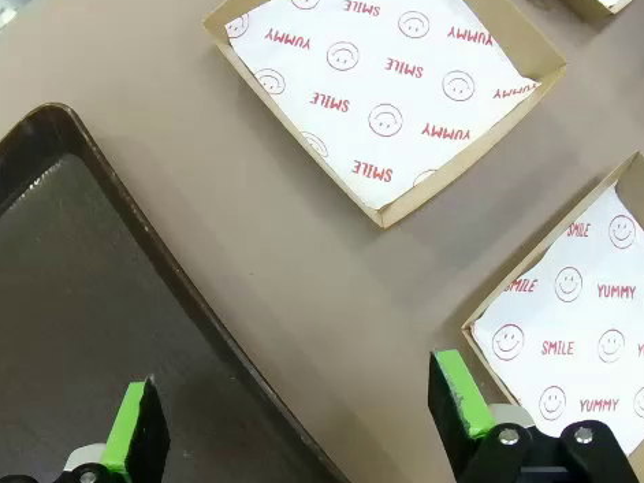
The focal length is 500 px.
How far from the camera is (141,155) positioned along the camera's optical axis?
260 mm

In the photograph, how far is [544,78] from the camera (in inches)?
9.31

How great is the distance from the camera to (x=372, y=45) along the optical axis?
25.5cm

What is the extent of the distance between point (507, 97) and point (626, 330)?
0.14 m

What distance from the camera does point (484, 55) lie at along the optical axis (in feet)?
0.82

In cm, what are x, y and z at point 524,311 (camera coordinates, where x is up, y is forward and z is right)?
(-3.6, 23.8, 10.4)

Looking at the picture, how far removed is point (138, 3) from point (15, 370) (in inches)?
9.44

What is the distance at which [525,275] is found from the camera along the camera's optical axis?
9.44 inches

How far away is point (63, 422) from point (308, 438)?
0.14 m

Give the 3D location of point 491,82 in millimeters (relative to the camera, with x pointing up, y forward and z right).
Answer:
(85, 249, 93)

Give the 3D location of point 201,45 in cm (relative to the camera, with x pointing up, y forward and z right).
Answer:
(11.3, 26.5, -6.9)

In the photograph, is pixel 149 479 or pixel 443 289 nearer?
pixel 149 479

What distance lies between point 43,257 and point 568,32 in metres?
0.34

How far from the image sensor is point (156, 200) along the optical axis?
0.841ft

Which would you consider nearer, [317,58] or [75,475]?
[75,475]

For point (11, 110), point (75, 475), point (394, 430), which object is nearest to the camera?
point (75, 475)

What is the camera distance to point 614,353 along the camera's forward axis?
0.23 m

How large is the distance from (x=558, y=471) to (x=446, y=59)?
22.1cm

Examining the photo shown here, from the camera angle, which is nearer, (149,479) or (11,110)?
(149,479)

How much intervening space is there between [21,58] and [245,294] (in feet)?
0.74

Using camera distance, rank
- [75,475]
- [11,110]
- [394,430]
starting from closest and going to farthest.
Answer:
[75,475] → [394,430] → [11,110]

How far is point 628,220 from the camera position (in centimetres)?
23.9

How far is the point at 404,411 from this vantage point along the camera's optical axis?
23.6cm
